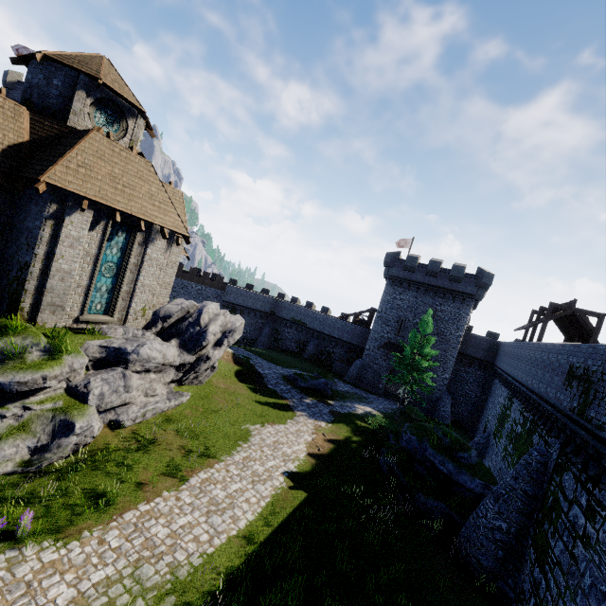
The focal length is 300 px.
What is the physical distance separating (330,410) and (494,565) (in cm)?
1441

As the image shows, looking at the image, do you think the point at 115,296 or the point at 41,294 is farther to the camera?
the point at 115,296

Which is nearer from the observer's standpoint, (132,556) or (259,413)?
(132,556)

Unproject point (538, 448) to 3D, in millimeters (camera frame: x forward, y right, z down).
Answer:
(12938, 10047, 6206)

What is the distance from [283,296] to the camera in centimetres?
5309

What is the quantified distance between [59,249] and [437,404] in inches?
1393

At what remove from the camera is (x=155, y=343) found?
1550 cm

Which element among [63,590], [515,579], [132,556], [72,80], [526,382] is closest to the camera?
[63,590]

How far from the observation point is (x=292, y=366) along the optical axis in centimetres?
3553

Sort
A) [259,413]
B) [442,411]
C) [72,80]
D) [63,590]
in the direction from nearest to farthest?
[63,590], [72,80], [259,413], [442,411]

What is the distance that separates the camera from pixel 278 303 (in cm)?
4834

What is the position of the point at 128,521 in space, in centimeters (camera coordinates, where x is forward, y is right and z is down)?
(991, -571, 714)

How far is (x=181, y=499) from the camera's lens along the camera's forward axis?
451 inches

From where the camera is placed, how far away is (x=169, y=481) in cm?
1209

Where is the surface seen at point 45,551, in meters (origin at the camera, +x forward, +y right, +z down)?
(8.24, -6.99, 6.76)

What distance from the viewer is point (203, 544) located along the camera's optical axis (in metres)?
9.91

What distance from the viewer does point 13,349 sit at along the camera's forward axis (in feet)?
35.6

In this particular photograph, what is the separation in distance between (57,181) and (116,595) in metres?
13.8

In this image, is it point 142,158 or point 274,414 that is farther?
point 274,414

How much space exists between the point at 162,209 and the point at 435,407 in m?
32.8

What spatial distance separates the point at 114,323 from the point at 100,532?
9.57m

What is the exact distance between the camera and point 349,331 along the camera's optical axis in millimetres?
42531

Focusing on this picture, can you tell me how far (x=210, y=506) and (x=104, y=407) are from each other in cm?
601
